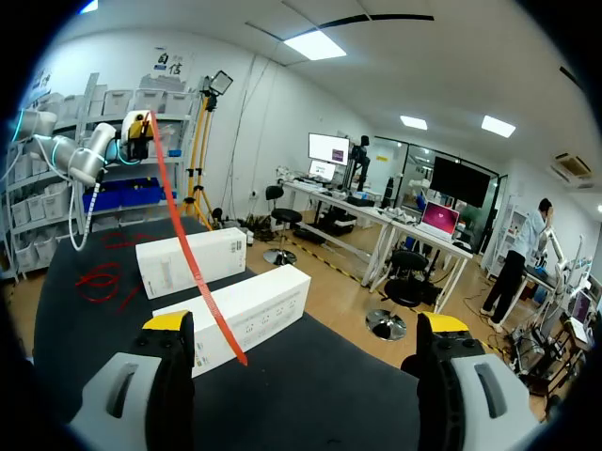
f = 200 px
In this picture, how far from the camera is pixel x=434, y=309, in feet?
=> Approximately 5.4 feet
Tell me the distance from the viewpoint to pixel x=347, y=73. In feet, please.
=> Approximately 7.8 feet
Where along the depth axis is pixel x=428, y=224, counting from the camera, in feet?
=> Approximately 5.4 feet
Okay, pixel x=420, y=95 versus pixel x=465, y=148: which one's closer to the camera?
=> Pixel x=420, y=95
How far from the camera would you say pixel x=291, y=197 is, in feet?
=> Approximately 9.2 feet
Quick one: depth of pixel x=357, y=273, in feet?
=> Approximately 7.1 feet
